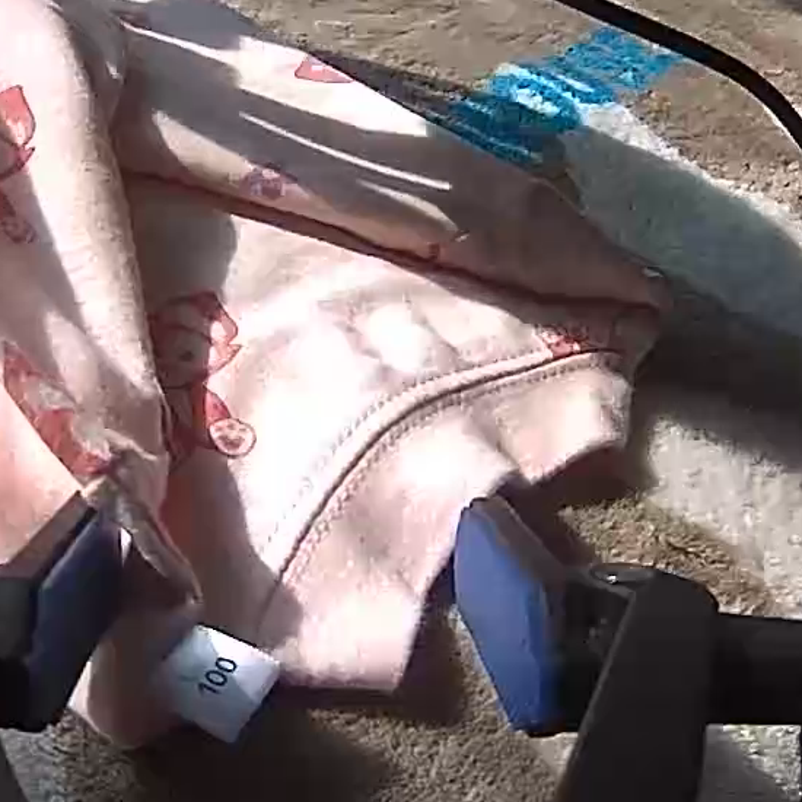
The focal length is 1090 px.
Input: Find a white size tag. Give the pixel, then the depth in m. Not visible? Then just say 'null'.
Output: (222, 683), 0.14 m
